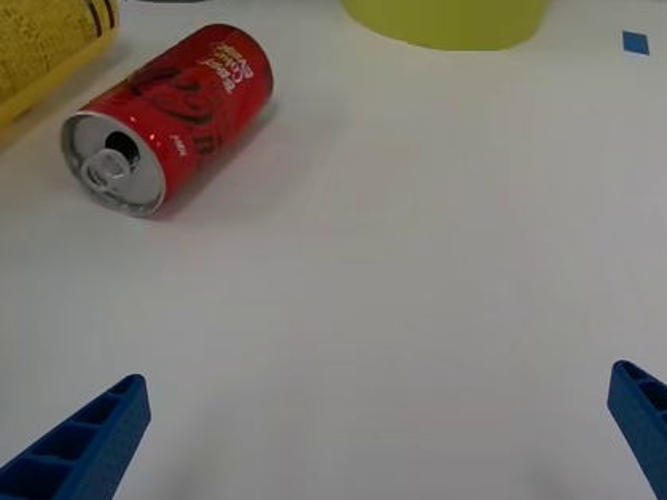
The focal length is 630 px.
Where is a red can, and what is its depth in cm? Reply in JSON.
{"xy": [142, 142], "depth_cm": 25.4}
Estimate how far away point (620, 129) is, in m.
0.374
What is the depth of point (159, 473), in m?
0.194
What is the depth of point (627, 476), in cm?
20.4
